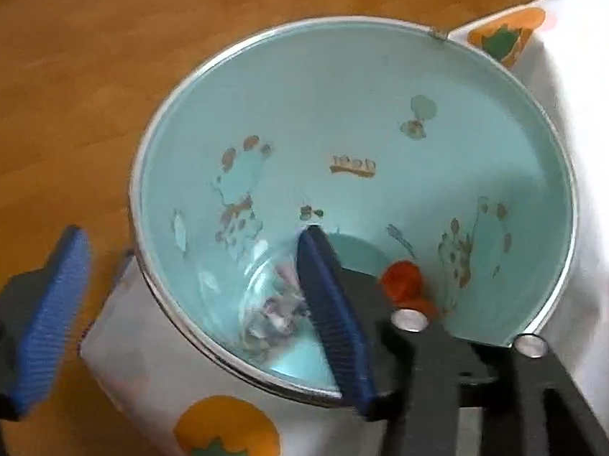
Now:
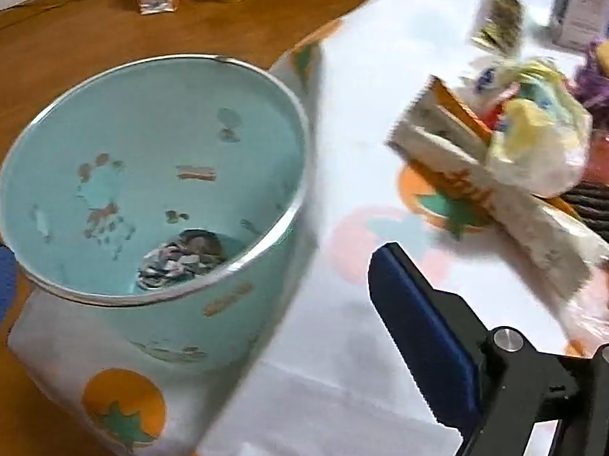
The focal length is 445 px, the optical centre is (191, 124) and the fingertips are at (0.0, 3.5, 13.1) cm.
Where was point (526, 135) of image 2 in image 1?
out of view
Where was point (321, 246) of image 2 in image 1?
[602, 313]
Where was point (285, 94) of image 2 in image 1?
[525, 95]
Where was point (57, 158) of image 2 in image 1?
[202, 139]
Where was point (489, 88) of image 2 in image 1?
out of view
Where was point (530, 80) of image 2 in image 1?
out of view
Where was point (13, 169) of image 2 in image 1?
[154, 152]
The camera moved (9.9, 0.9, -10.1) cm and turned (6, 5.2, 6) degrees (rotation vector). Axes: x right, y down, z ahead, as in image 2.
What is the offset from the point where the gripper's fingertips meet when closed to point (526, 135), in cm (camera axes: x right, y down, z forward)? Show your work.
Match in image 1: out of view, so can't triangulate
Estimated depth ≈ 16.1 cm
Right of the camera ≈ 15.3 cm
Down from the camera ≈ 0.5 cm
From the fingertips = (right, down, depth) − fingertips = (15.3, 0.5, 16.1) − (0.0, 3.5, 13.1) = (15.3, -3.0, 3.0) cm
Between the fingers? no
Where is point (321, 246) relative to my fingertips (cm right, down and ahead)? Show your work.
Match in image 1: (602, 313)
Lens distortion: too large to triangulate
Estimated depth ≈ 21.5 cm
Right of the camera ≈ 6.7 cm
Down from the camera ≈ 6.2 cm
From the fingertips = (right, down, depth) − fingertips = (6.7, 6.2, 21.5) − (0.0, 3.5, 13.1) = (6.7, 2.7, 8.4) cm
Between the fingers? no
